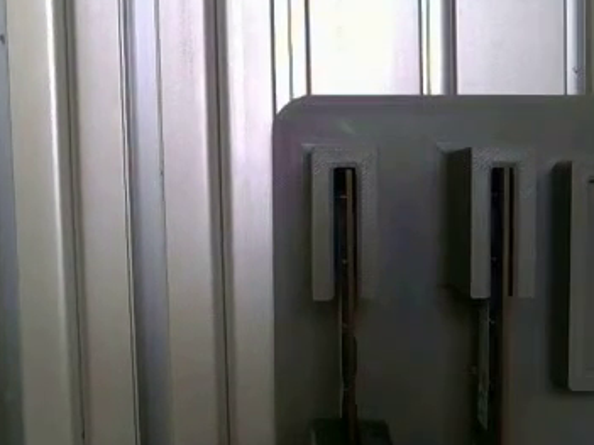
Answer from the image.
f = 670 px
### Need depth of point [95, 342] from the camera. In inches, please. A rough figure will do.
Close to 7 in.

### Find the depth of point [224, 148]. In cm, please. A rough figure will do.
About 18 cm from the camera.

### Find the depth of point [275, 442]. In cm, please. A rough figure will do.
It's roughly 17 cm from the lens.

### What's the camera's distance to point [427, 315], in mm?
Maybe 172 mm.

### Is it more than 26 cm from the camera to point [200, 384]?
No.

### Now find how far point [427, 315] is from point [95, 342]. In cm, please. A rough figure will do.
Roughly 9 cm.

